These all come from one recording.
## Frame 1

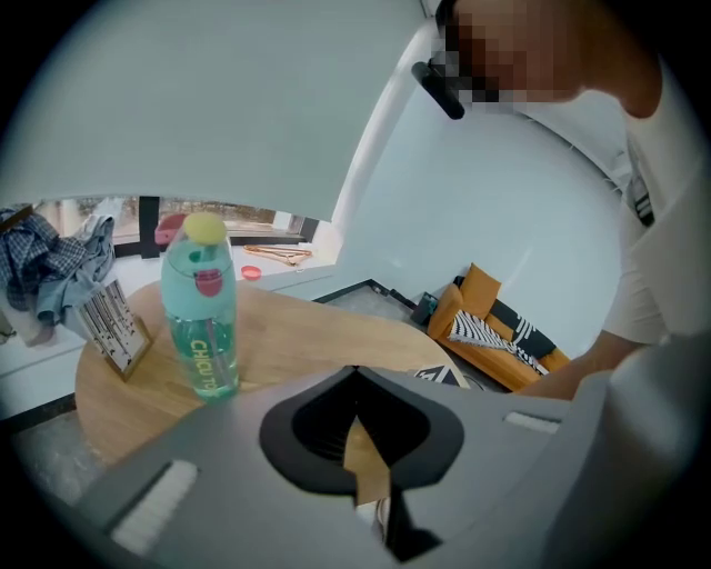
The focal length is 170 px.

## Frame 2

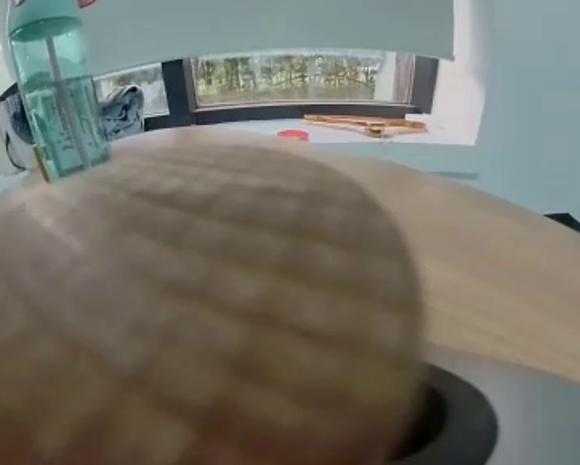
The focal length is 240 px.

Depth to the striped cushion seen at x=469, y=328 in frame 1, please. 115.6 cm
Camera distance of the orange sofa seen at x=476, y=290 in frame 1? 143.7 cm
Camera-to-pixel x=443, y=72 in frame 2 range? 70.0 cm
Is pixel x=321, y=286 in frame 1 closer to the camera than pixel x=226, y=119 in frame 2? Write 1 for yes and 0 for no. 0
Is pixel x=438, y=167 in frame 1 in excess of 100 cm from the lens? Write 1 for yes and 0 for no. 1
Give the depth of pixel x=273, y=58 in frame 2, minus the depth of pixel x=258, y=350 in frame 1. 49.9 cm
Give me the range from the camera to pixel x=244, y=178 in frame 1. 51.0 cm
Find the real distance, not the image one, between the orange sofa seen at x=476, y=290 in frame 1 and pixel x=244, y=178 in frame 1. 191.8 cm
